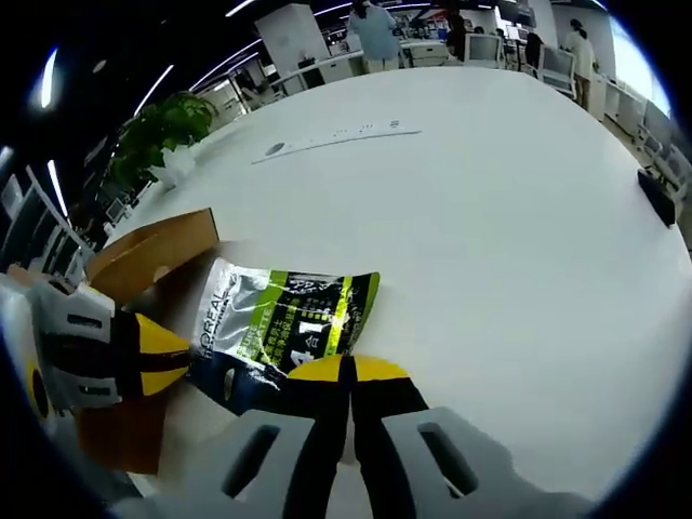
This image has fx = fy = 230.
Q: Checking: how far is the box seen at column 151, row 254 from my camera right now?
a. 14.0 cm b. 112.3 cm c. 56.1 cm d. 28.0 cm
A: a
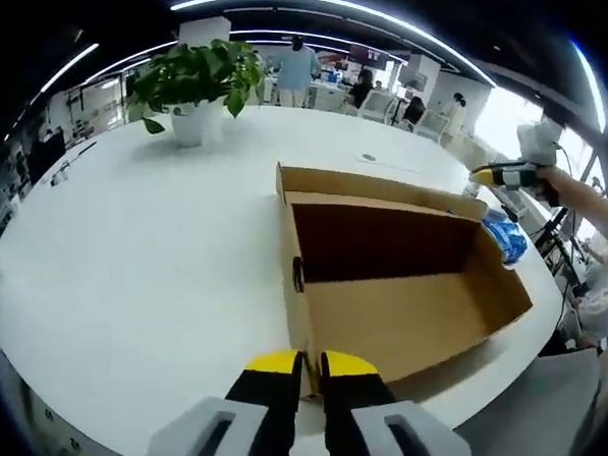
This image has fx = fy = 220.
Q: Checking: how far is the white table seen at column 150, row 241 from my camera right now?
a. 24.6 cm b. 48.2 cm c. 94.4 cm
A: a
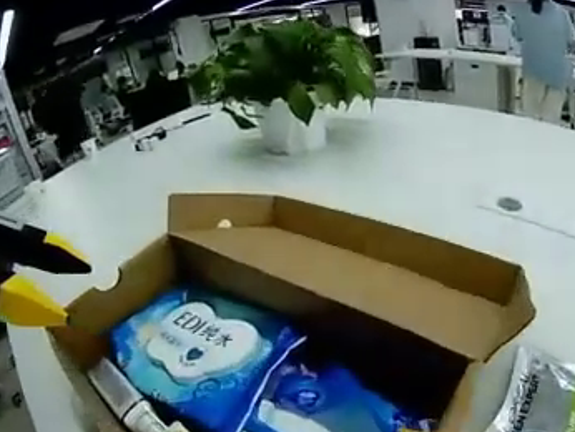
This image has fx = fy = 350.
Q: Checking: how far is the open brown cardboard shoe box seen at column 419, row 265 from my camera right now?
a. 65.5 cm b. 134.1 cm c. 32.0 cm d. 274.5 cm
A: c
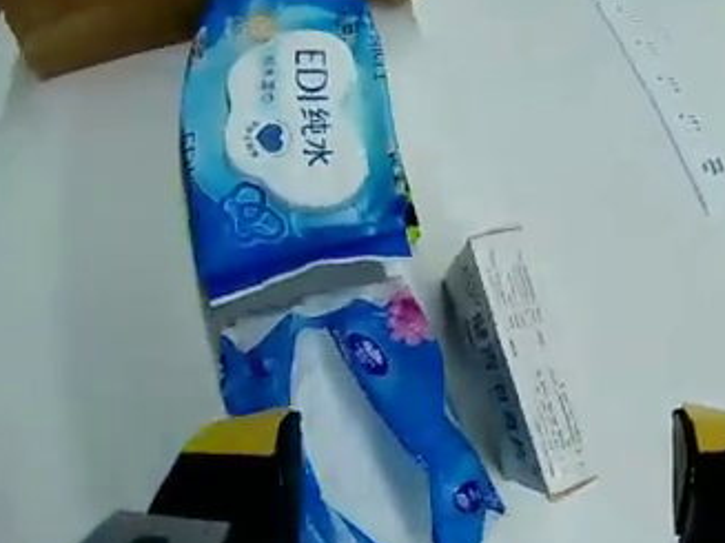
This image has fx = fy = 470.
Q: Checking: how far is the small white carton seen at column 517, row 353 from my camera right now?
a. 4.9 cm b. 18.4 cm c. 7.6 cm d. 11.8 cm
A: b
